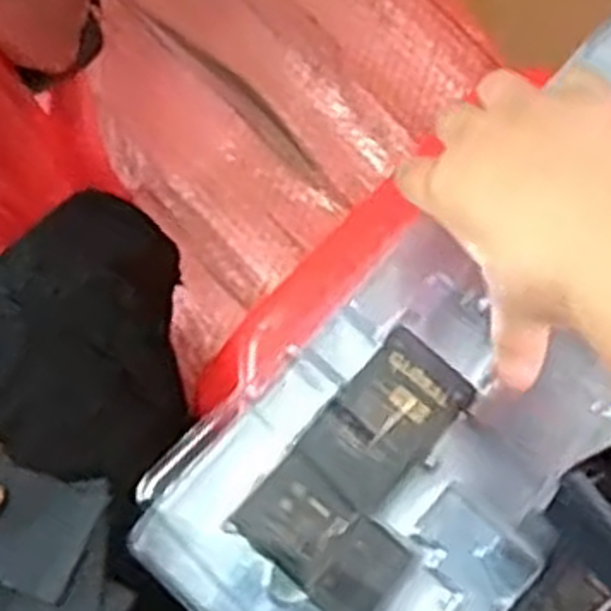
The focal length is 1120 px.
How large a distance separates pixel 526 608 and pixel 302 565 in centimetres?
8.5

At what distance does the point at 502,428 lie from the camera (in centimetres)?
44.9

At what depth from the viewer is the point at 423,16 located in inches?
42.66

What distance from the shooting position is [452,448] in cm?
44.6

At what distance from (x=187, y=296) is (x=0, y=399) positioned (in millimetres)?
551

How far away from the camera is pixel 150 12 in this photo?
1.140 metres

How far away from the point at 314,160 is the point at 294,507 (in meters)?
0.677

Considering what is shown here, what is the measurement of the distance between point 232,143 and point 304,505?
69.7cm

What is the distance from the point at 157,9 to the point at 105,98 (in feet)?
0.389

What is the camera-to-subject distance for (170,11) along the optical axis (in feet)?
3.746

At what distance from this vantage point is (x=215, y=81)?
3.681 feet

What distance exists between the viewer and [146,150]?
1.063 meters

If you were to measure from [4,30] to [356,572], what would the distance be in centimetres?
51.0

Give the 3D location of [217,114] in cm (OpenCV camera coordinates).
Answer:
(-8.8, -19.0, 110.5)

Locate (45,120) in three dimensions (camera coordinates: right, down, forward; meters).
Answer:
(-0.199, -0.141, 0.846)

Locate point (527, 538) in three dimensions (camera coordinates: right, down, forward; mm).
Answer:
(85, 89, 437)

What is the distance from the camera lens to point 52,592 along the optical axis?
351mm

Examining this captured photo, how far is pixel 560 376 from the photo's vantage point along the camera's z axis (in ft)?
1.497
